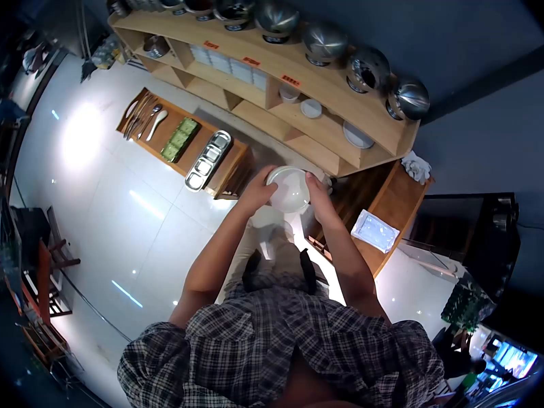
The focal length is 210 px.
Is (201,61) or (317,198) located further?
(201,61)

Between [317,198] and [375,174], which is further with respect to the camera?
[375,174]

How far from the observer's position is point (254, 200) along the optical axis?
1.435ft

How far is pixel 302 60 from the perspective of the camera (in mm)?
674

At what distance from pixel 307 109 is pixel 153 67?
150.3 centimetres

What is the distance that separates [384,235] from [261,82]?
0.974 m

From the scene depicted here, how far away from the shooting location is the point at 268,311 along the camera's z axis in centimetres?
25.1

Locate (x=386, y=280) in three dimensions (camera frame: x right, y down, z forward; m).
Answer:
(1.245, 0.845, 1.913)

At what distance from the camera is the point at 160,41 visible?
35.64 inches

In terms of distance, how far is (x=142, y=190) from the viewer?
1662 millimetres

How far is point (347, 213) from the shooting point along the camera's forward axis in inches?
42.49

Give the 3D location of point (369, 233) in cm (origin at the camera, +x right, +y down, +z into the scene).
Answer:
(42.8, 13.1, 84.2)

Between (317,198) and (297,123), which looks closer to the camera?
(317,198)

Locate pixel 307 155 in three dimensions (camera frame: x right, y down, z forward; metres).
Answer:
(0.252, -0.349, 1.447)

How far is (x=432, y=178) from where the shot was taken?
33.79 inches

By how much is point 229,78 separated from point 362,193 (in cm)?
100.0

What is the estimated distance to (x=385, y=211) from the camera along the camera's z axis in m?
0.865

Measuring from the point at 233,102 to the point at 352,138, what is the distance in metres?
0.861

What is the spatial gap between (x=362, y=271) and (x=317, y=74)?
69.9 centimetres

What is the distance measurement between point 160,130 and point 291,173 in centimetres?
66.8

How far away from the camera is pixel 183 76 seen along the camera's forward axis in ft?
4.210
